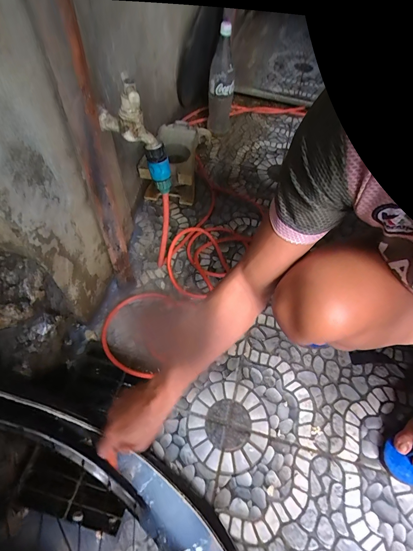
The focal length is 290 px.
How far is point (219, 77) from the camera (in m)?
0.923
